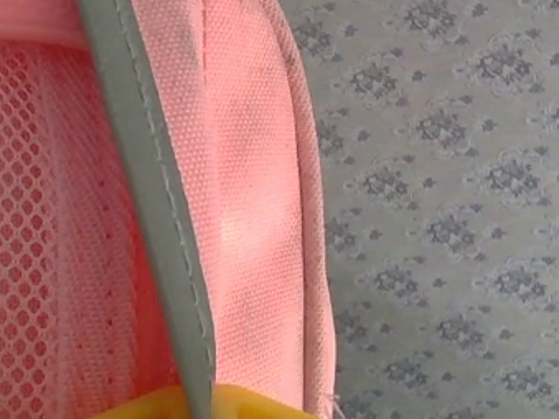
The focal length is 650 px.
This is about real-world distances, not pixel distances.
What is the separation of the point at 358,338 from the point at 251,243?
2.346 ft

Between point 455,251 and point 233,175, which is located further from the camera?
point 455,251

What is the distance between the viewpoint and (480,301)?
2.460ft

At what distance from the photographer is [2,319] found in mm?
88

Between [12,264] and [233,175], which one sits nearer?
[12,264]

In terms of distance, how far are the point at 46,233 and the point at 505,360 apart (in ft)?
2.441

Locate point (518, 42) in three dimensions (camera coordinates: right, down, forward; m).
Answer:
(0.231, -0.164, 0.659)

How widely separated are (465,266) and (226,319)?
0.668 m

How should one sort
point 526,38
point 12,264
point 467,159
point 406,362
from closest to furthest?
point 12,264
point 526,38
point 467,159
point 406,362

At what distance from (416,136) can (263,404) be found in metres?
0.660

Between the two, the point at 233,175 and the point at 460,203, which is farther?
the point at 460,203

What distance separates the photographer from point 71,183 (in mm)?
92

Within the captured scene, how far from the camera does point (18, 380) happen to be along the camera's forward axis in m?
0.089

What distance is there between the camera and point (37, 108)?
91 mm

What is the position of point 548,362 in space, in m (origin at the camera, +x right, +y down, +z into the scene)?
(0.286, 0.163, 0.745)

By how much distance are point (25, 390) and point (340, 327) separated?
0.744 metres

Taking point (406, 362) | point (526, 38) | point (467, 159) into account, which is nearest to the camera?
point (526, 38)

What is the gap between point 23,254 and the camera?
90mm

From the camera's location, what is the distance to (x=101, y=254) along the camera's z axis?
9.3 cm

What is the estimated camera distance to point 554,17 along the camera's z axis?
0.642 metres

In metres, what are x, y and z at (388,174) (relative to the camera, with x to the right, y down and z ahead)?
(0.118, -0.040, 0.742)

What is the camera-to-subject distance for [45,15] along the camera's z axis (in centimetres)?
8.9

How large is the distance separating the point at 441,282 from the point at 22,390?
705 millimetres
